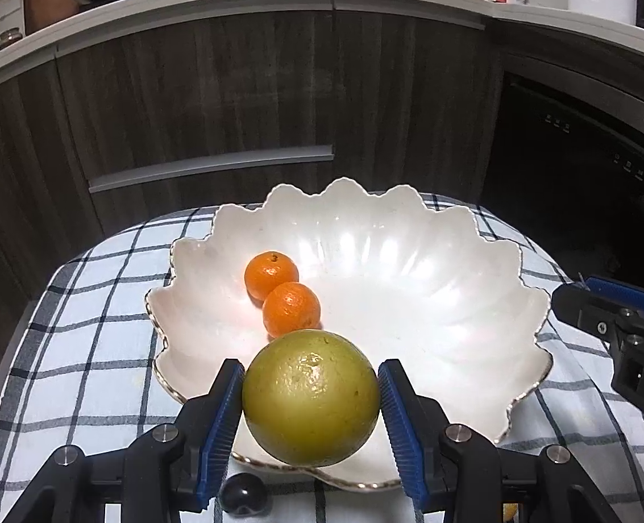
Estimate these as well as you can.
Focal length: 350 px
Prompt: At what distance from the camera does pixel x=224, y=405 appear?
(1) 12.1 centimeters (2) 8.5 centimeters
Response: 2

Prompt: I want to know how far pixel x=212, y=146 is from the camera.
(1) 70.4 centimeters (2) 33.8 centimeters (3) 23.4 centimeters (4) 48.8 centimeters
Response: 1

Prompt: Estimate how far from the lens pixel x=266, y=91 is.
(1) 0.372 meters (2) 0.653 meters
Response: 2

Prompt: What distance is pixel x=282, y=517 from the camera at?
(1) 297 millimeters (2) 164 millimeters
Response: 2

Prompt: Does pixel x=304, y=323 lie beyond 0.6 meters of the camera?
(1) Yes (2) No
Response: 2

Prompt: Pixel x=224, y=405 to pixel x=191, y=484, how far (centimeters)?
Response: 2.8 centimeters.

